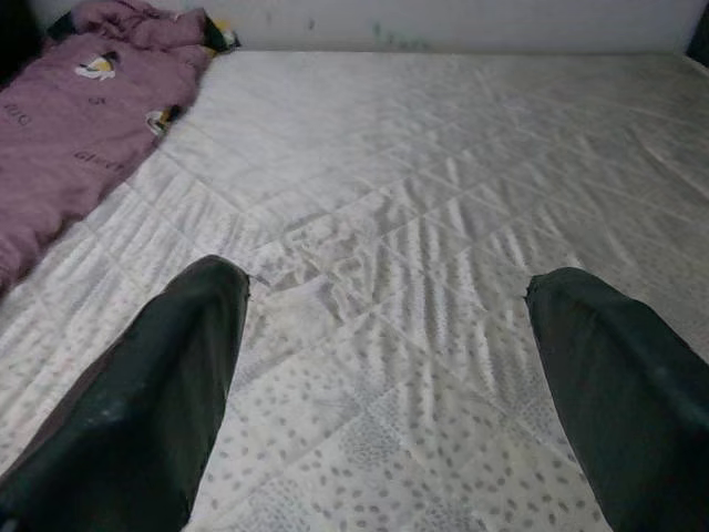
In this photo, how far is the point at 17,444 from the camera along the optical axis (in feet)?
1.370

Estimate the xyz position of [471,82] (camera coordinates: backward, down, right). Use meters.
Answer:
(-1.104, -0.447, 0.285)

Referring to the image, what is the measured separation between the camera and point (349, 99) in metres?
1.016

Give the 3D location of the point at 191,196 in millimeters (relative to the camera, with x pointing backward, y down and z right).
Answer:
(-726, -108, -268)

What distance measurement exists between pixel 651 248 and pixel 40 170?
0.967 m

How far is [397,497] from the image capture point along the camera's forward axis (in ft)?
1.241

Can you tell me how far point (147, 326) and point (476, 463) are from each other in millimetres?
397

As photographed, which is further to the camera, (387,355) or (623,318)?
(387,355)

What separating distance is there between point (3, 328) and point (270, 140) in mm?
531

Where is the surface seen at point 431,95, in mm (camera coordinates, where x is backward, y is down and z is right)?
(-1034, -387, 174)

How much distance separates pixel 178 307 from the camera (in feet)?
0.238

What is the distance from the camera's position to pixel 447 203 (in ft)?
2.317

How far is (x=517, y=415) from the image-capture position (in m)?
0.435

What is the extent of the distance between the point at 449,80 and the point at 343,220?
63.5 cm

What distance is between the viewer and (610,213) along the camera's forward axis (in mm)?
691

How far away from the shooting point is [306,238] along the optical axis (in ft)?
2.102

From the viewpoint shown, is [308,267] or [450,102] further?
[450,102]

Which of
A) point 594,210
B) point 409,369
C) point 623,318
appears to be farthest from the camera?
point 594,210

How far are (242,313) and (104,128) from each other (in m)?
0.938

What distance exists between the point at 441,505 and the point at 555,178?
588 mm

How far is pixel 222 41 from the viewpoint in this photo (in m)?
1.235

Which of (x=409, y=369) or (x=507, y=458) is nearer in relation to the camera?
(x=507, y=458)

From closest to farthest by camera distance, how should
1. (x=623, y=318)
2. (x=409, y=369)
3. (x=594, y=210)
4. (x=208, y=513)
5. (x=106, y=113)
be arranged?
(x=623, y=318) → (x=208, y=513) → (x=409, y=369) → (x=594, y=210) → (x=106, y=113)
